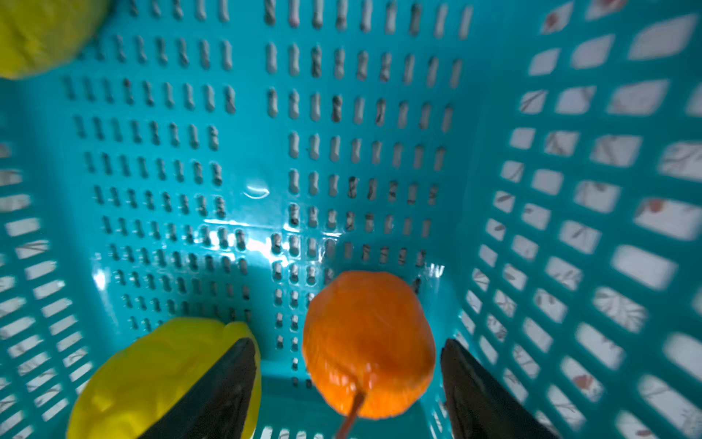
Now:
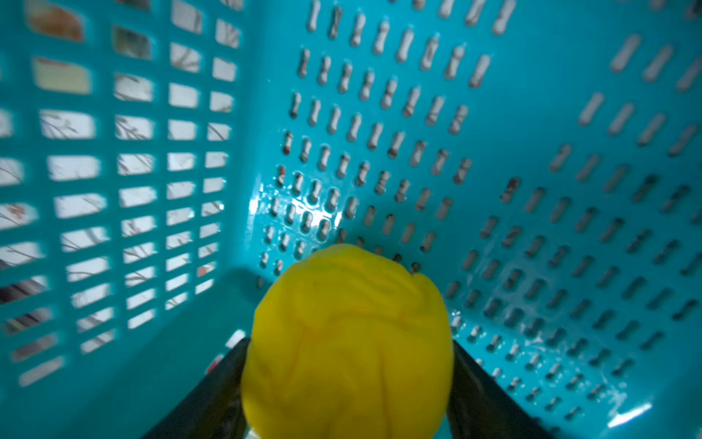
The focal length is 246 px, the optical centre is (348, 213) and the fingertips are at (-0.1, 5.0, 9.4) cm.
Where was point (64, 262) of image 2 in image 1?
out of view
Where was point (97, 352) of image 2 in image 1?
out of view
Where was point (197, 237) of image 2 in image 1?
[55, 353]
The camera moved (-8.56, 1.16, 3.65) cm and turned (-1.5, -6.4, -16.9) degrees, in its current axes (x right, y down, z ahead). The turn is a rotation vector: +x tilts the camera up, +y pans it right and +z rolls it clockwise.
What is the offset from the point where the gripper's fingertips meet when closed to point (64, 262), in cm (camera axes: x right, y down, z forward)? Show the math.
In image 1: out of view, so can't triangulate
Depth by eye ≈ 7.4 cm
Right of the camera = (x - centre x) * depth / focal length = (64 - 348) * 7.4 / 246 = -8.5 cm
Down from the camera = (y - centre y) * depth / focal length = (262 - 213) * 7.4 / 246 = 1.5 cm
Offset = (right, down, depth) - fingertips = (-8.5, 1.5, 7.4) - (-0.1, 5.0, 9.4) = (-8.4, -3.5, -2.0) cm
Between the fingers? no
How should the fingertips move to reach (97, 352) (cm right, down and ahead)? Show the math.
In image 1: out of view, so can't triangulate
Depth by eye ≈ 9.4 cm
Right of the camera ≈ -9.7 cm
Down from the camera ≈ 5.0 cm
Offset = (right, down, depth) - fingertips = (-9.7, 5.0, 9.4) - (-0.1, 5.0, 9.4) = (-9.6, 0.0, 0.0) cm
Between the fingers? no
